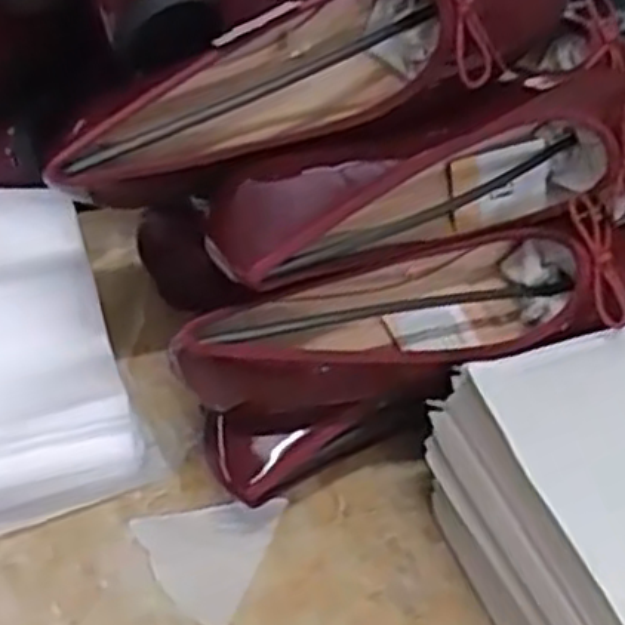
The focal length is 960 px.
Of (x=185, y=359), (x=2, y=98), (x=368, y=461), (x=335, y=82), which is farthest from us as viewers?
(x=2, y=98)

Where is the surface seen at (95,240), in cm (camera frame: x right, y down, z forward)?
(-15.2, -5.0, 66.6)

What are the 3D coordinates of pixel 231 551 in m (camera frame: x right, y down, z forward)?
(-0.040, 0.120, 0.473)

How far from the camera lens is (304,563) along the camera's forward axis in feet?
1.556

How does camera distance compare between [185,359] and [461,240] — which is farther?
[461,240]

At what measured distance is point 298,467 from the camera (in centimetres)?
47.6

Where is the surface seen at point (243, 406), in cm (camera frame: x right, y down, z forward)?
(-3.4, 4.6, 46.7)

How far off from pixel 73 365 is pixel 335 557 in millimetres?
171

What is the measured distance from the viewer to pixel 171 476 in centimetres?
50.0

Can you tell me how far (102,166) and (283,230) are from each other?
89mm

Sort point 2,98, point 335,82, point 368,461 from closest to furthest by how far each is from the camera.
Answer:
point 335,82 → point 368,461 → point 2,98

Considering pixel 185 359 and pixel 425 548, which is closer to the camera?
pixel 185 359

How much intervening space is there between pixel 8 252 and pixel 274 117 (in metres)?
0.192

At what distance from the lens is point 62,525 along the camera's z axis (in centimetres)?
47.6

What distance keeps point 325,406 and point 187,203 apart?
148 mm

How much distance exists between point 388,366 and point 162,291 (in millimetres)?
196

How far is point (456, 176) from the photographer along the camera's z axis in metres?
0.488

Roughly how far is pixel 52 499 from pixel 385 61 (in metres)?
0.275

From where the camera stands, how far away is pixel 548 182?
50.3 cm

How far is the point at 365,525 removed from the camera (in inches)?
19.41

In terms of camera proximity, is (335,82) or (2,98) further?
(2,98)

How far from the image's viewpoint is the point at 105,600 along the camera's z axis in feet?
1.487

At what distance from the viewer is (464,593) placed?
0.473 meters
